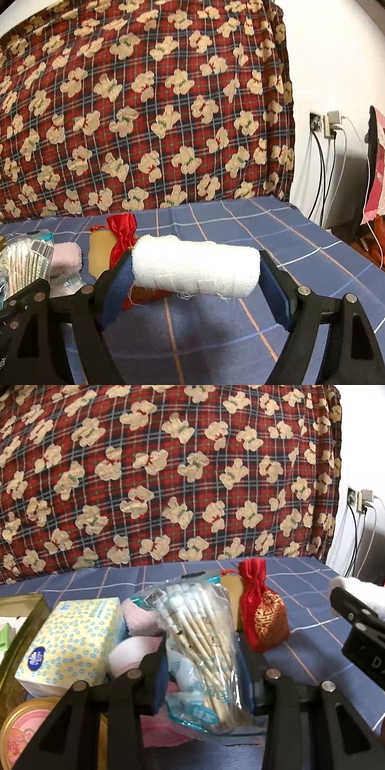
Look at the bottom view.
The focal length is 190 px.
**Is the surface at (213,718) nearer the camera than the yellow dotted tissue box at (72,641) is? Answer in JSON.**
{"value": true}

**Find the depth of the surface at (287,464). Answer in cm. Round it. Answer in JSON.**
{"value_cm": 39}

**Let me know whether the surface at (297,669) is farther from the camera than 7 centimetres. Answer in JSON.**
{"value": true}

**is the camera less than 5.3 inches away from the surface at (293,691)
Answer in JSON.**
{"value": true}

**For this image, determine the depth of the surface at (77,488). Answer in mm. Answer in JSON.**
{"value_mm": 316}

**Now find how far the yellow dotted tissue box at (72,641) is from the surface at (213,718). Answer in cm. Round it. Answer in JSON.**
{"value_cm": 14}

